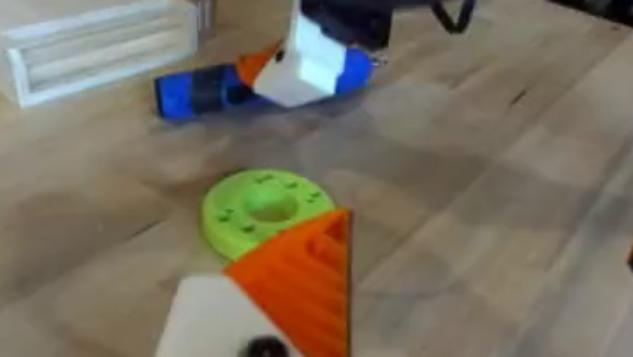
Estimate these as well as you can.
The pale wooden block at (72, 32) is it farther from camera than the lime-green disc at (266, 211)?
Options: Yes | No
Yes
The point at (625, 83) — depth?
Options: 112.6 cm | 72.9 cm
72.9 cm
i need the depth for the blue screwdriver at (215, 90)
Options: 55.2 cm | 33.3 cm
55.2 cm
